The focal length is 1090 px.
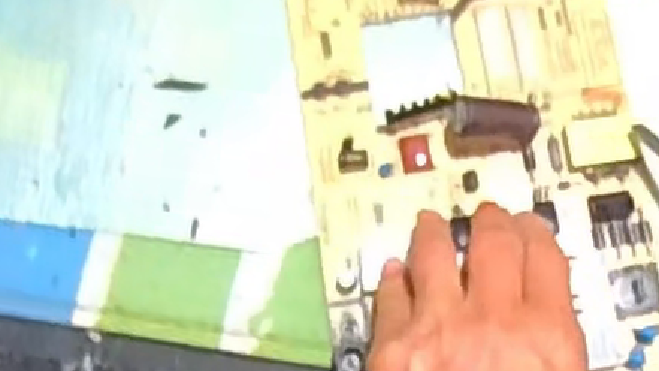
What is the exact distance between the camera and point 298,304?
0.466 m

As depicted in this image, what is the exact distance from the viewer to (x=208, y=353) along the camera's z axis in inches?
18.51

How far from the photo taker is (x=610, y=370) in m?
0.444

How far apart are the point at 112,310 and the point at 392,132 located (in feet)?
0.455

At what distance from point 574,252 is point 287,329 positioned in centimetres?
12.5

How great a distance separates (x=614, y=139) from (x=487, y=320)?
129 millimetres

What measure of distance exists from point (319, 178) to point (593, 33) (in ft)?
0.459

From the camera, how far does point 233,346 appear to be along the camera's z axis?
0.468 metres

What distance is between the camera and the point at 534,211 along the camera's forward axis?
0.455 meters

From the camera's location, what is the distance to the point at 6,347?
0.482 m

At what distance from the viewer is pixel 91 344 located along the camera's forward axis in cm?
47.9

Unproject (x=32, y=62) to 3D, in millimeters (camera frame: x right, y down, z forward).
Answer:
(-133, -56, 507)

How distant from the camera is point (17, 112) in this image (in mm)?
499

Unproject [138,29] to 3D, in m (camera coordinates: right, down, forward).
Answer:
(-0.086, -0.071, 0.506)

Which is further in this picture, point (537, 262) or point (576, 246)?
point (576, 246)

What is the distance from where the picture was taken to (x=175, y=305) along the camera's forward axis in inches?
18.64

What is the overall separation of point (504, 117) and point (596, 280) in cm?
8.0

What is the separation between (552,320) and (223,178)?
16.9cm

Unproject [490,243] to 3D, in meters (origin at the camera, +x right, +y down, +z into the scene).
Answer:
(0.061, 0.022, 0.411)
